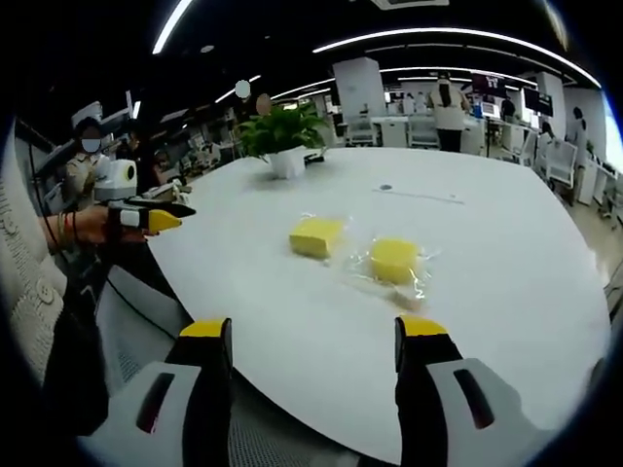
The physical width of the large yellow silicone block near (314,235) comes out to 90 millimetres.
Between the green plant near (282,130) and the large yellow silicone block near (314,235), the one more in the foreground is the large yellow silicone block.
